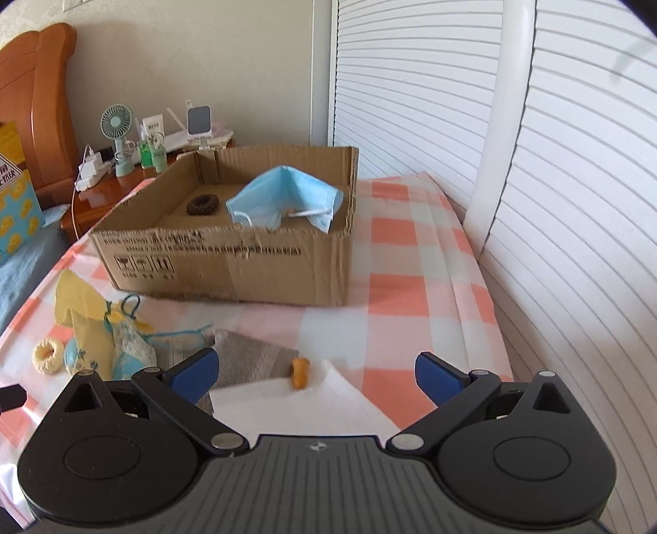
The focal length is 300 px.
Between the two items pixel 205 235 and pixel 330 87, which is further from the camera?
pixel 330 87

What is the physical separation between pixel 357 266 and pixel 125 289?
9.86 inches

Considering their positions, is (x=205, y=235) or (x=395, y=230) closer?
(x=205, y=235)

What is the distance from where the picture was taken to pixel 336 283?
24.5 centimetres

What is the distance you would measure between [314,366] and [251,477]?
18.5 centimetres

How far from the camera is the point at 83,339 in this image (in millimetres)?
179

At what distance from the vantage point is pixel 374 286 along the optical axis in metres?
0.292

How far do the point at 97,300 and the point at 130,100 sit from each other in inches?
34.82

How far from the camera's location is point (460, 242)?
1.163 ft

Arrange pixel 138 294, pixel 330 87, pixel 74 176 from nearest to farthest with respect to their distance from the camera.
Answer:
1. pixel 138 294
2. pixel 74 176
3. pixel 330 87

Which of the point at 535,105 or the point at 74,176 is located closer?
the point at 535,105

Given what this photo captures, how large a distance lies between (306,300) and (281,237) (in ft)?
0.219

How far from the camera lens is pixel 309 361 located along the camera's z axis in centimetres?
23.3

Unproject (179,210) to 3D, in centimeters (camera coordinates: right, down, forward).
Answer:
(-19.4, -10.1, 38.8)

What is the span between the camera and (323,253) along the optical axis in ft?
0.742

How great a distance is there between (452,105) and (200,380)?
20.10 inches

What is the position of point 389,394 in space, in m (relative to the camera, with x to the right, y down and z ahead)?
(0.052, 0.081, 0.207)

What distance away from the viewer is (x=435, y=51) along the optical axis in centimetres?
38.6

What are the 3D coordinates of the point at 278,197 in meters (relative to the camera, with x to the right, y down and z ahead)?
(-0.044, -0.093, 0.326)

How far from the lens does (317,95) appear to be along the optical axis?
90.7cm

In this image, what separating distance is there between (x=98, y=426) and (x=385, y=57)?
0.752 metres

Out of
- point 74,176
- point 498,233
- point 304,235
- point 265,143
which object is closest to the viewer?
point 304,235

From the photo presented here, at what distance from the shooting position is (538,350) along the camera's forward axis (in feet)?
0.965
